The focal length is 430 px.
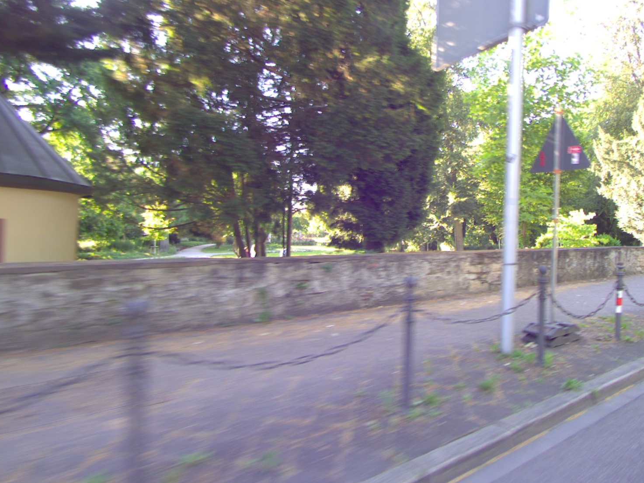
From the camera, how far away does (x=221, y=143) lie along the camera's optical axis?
7.12 m

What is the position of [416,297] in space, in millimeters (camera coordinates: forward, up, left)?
(7968, -1009, -1765)

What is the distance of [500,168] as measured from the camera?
13.3 meters

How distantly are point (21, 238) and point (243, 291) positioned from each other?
513 cm

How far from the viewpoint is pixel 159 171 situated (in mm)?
10319

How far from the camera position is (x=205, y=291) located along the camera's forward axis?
19.1 feet

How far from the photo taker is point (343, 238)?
13511 mm

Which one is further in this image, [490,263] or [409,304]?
[490,263]

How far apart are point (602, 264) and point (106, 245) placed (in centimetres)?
4731

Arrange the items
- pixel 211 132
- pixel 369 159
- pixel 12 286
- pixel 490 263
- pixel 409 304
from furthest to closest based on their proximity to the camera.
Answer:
pixel 369 159, pixel 490 263, pixel 409 304, pixel 211 132, pixel 12 286

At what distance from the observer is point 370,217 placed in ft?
33.7

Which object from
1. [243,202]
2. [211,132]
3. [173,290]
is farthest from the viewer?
[243,202]

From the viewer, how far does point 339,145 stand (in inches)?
309

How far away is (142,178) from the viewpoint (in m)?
16.4

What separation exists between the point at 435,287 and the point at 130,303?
5.30 m

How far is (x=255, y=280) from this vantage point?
6.20 metres

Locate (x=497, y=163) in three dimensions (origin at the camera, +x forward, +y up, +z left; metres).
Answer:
(15.64, 2.79, -6.53)

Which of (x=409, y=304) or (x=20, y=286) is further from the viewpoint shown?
(x=409, y=304)

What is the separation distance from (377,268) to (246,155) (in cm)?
294

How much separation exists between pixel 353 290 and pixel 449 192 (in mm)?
24987

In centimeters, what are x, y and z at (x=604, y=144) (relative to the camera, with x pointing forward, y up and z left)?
(2102, 474, -1440)

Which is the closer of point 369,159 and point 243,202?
point 243,202

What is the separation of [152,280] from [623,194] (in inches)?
917
